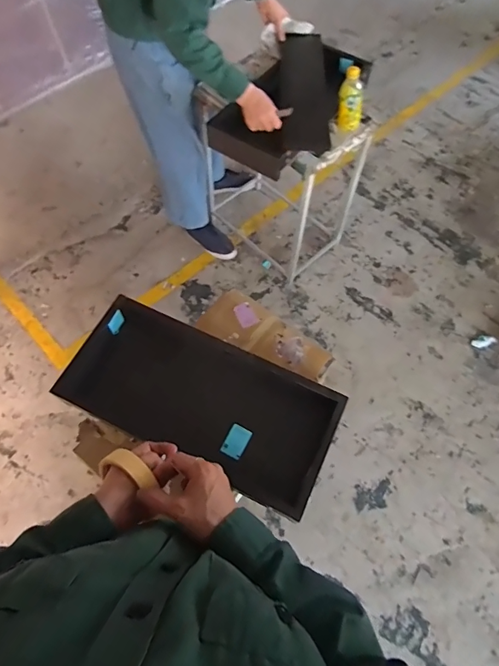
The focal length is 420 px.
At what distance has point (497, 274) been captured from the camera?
176.1cm

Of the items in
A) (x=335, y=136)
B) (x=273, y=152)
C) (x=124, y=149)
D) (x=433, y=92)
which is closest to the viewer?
(x=273, y=152)

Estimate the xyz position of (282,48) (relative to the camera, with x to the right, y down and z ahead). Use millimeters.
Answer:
(105, -917, 1349)

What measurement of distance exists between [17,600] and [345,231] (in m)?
1.811

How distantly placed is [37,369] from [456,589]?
160.7 centimetres

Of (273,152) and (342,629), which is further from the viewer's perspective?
(273,152)

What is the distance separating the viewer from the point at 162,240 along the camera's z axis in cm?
186.4

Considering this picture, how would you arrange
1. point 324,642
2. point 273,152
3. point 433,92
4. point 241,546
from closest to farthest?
point 324,642
point 241,546
point 273,152
point 433,92

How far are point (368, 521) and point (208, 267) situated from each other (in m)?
1.140

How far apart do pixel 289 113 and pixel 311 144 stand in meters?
0.101

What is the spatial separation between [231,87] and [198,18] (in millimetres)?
166

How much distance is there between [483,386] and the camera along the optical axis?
59.94 inches

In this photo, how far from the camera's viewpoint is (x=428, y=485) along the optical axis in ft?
4.621

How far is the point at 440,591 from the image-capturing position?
1.275 metres

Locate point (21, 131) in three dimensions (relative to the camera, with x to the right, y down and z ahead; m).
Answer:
(-1.130, -0.995, 2.069)

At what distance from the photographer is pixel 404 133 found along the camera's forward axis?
2162 mm

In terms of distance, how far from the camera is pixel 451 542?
1.321 m

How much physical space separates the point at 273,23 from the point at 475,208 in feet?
4.144

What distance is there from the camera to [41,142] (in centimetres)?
204.7

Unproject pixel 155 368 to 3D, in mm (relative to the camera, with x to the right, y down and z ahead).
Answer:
(-201, 75, 889)

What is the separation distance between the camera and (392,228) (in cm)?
185.3

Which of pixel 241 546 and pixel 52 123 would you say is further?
pixel 52 123

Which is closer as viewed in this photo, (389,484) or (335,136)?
(335,136)
